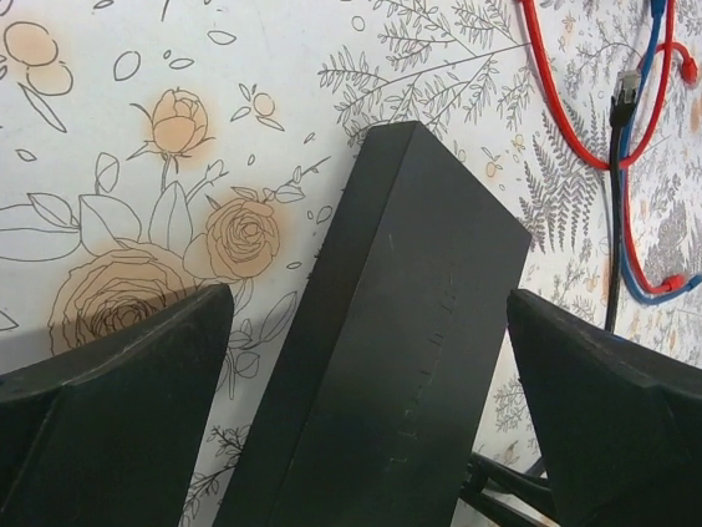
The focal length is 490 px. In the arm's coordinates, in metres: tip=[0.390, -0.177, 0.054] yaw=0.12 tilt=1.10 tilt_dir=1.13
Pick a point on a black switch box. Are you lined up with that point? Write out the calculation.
Black switch box: at (364, 429)
Spot straight below the gripper: (338, 294)
Gap right in the picture ≈ 0.008 m
Gap up in the picture ≈ -0.045 m
Picture right, in the arm's axes = (cos(yaw), sin(yaw)) = (cos(0.12), sin(0.12)) = (0.993, 0.120)
Picture up, in the arm's axes = (-sin(yaw), cos(yaw)) = (-0.120, 0.993)
Move = gap right × picture right + gap up × picture up = 0.008 × (0.993, 0.120) + (-0.045) × (-0.120, 0.993) = (0.013, -0.044) m
New position = tip + move = (0.390, -0.177) + (0.013, -0.044) = (0.403, -0.221) m
Distance to move = √(0.013² + (-0.044)²) = 0.046 m
Lined up (within 0.02 m)? 0.046 ≥ 0.02, so no
